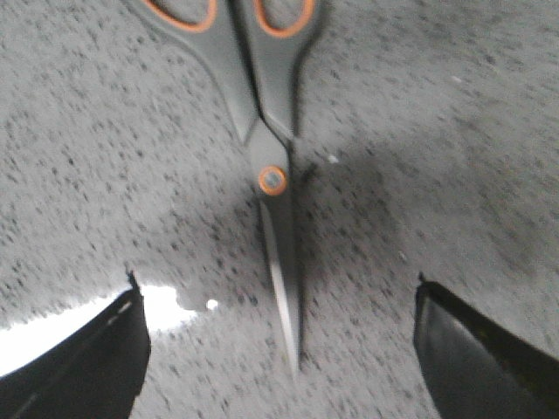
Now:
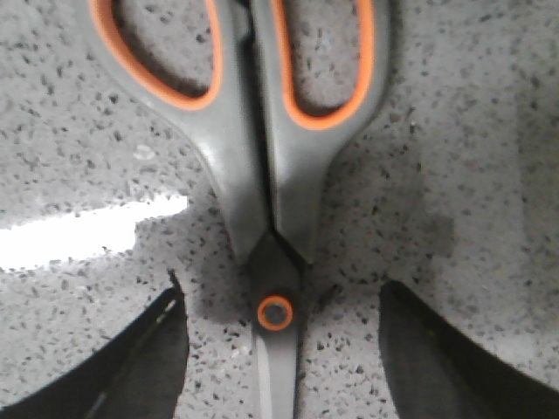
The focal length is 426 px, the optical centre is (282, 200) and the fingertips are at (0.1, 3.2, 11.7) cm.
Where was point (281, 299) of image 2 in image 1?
[275, 168]
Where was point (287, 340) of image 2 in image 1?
[284, 201]
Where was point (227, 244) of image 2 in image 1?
[230, 140]
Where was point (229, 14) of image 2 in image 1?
out of view
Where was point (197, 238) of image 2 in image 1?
[208, 139]
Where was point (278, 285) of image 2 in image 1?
[271, 159]
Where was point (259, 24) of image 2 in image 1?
out of view
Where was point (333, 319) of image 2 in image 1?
[315, 191]
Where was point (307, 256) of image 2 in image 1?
[290, 136]
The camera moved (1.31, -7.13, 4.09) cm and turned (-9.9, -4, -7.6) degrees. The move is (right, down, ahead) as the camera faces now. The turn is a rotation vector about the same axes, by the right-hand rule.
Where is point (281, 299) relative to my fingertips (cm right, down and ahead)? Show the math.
In image 1: (275, 168)
Lens distortion: small
With the camera's turn undone = (275, 168) rotated by (9.9, 4, 7.6) degrees = (314, 94)
Shift in y = 94 - 299 = -205 px
Pixels from centre = 94 - 200 = -106 px
Depth = (focal length × move down - pixels from centre × move ahead) / shift = (426 × (-7.13) - (-106) × 4.09) / (-205) = (-3037.38 - (-433.54)) / (-205) = -2603.84 / (-205) = 12.7 cm
Right of the camera = (x - centre x) × depth / focal length = (281 - 282) × 12.7 / 426 = 0.0 cm
Down from the camera = (y - centre y) × depth / focal length = (299 - 200) × 12.7 / 426 = 3.0 cm
From the fingertips = (right, down, depth) - fingertips = (0.0, 3.0, 12.7) - (0.1, 3.2, 11.7) = (-0.1, -0.2, 1.0) cm
Between the fingers? maybe
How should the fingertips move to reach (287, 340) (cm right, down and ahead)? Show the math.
In image 1: (284, 201)
Lens distortion: small
With the camera's turn undone = (284, 201) rotated by (9.9, 4, 7.6) degrees = (319, 129)
Shift in y = 129 - 340 = -211 px
Pixels from centre = 129 - 200 = -71 px
Depth = (focal length × move down - pixels from centre × move ahead) / shift = (426 × (-7.13) - (-71) × 4.09) / (-211) = (-3037.38 - (-290.39)) / (-211) = -2746.99 / (-211) = 13.0 cm
Right of the camera = (x - centre x) × depth / focal length = (287 - 282) × 13.0 / 426 = 0.2 cm
Down from the camera = (y - centre y) × depth / focal length = (340 - 200) × 13.0 / 426 = 4.3 cm
From the fingertips = (right, down, depth) - fingertips = (0.2, 4.3, 13.0) - (0.1, 3.2, 11.7) = (0.1, 1.1, 1.3) cm
Between the fingers? maybe
